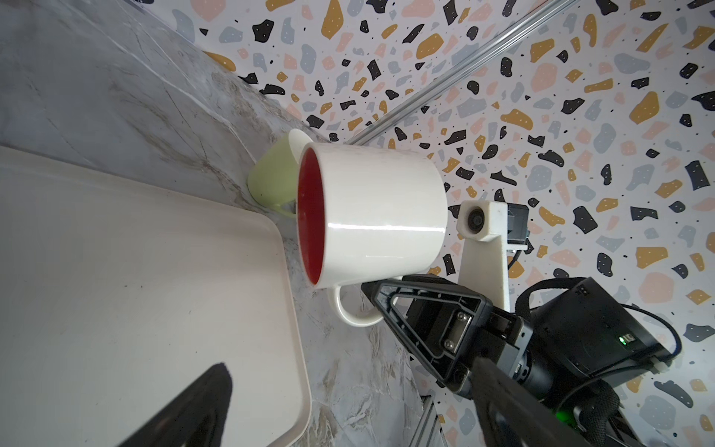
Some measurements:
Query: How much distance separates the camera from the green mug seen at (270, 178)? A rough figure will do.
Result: Seen from the camera, the green mug seen at (270, 178) lies at a depth of 35 cm.
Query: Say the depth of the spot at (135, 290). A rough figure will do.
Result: The spot at (135, 290) is at a depth of 22 cm.
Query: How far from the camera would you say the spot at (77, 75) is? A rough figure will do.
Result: The distance from the camera to the spot at (77, 75) is 24 cm.
